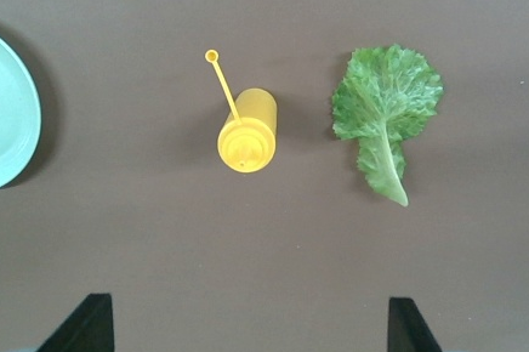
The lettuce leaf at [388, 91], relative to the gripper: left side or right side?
The answer is right.
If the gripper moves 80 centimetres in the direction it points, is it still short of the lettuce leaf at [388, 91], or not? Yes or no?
no
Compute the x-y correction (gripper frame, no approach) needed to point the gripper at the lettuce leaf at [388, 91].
It's 12.4 centimetres to the right and 6.8 centimetres up.
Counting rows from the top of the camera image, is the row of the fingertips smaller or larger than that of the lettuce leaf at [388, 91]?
The row number is larger for the fingertips.
